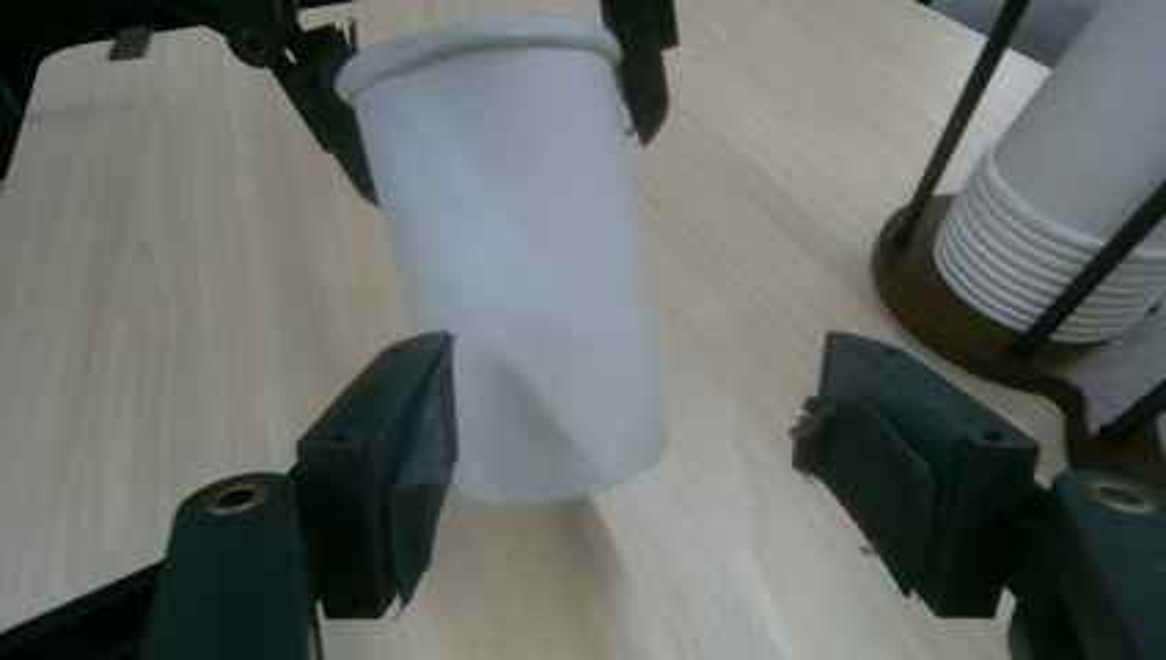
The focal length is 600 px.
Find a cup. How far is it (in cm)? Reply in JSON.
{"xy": [515, 262], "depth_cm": 10.6}
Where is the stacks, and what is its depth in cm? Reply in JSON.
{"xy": [1073, 207], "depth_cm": 18.6}
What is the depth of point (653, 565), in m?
0.18
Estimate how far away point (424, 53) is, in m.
0.09
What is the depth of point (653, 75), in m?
0.13
